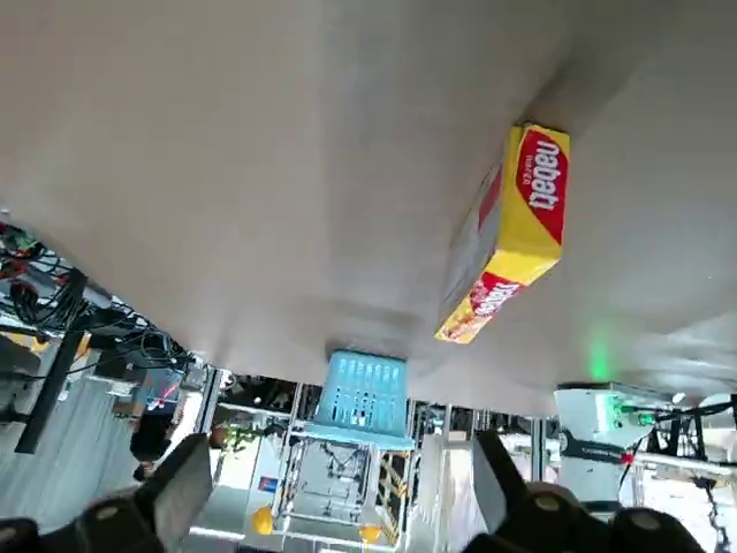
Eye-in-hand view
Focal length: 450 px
I'd like the distance from the camera to the box at (507, 236). A rough figure will do.
Answer: approx. 0.25 m
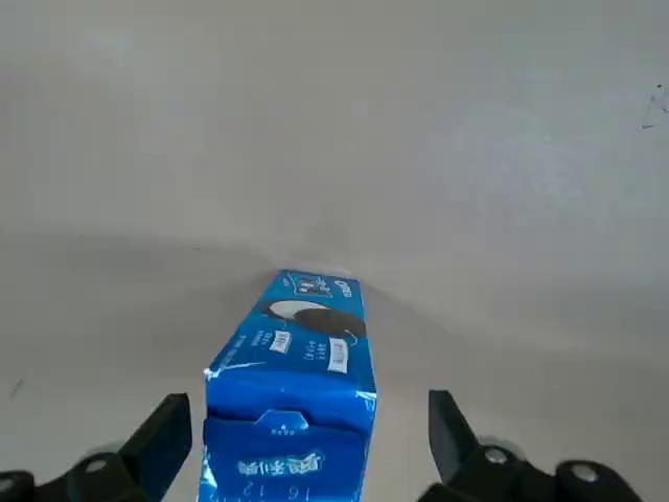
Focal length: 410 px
I'd like the distance from the camera to the blue cookie box at (297, 366). A rough figure will do.
Answer: approx. 0.15 m
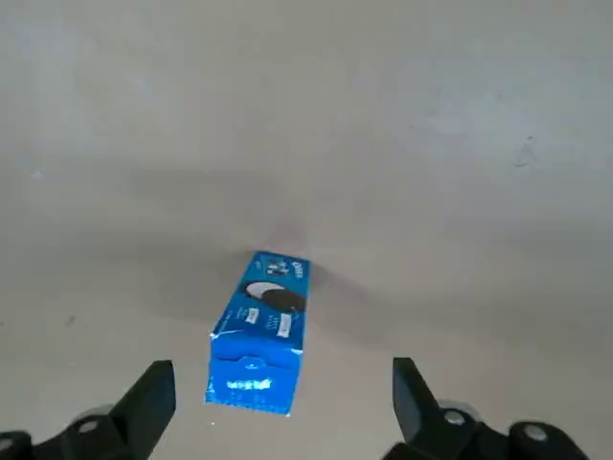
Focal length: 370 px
I'd like the distance from the camera to the blue pack at (260, 331). A rough figure will do.
Answer: approx. 0.25 m
